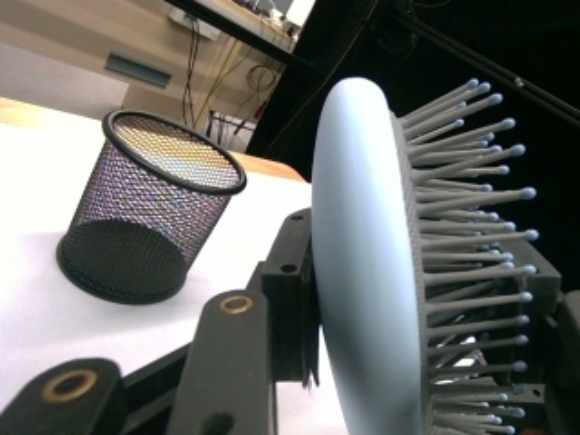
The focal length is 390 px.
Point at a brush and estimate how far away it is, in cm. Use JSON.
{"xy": [415, 267], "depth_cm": 7.3}
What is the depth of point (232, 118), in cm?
174.1
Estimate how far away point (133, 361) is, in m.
0.223
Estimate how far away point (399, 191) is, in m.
0.074
